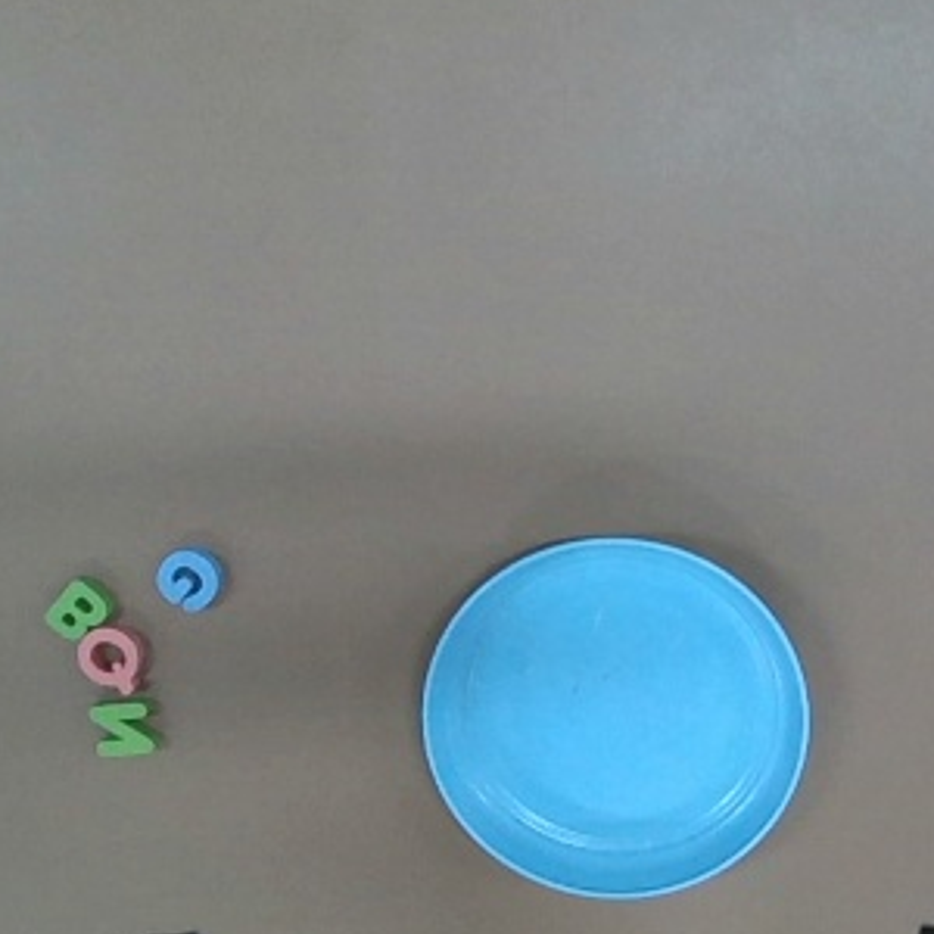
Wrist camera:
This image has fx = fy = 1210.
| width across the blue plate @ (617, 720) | 7.8 inches |
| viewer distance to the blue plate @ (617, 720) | 25.0 inches |
